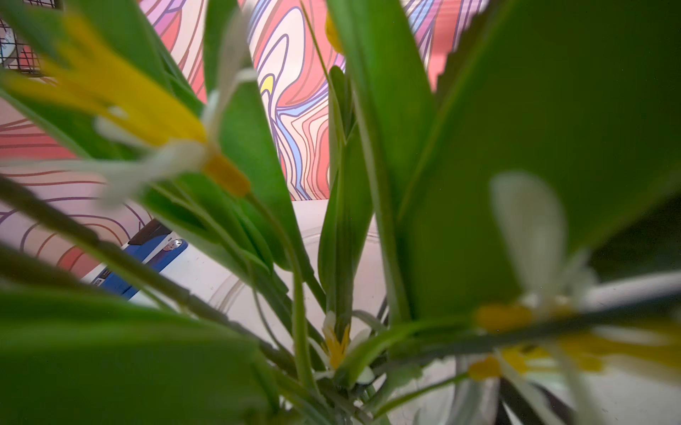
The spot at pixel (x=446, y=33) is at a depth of 0.443 m.
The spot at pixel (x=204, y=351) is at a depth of 0.062 m.
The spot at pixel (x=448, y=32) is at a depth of 0.441 m.
